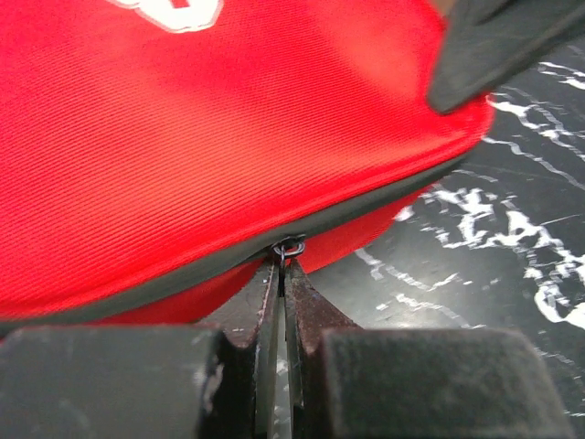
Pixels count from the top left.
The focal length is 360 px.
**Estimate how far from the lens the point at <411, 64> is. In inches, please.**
6.2 in

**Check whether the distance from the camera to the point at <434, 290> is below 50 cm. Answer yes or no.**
yes

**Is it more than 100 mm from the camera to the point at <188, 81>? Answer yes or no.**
yes

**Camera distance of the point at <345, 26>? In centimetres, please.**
16.6 cm

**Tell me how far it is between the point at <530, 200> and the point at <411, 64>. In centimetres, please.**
15.6 cm

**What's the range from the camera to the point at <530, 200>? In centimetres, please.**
24.8 cm

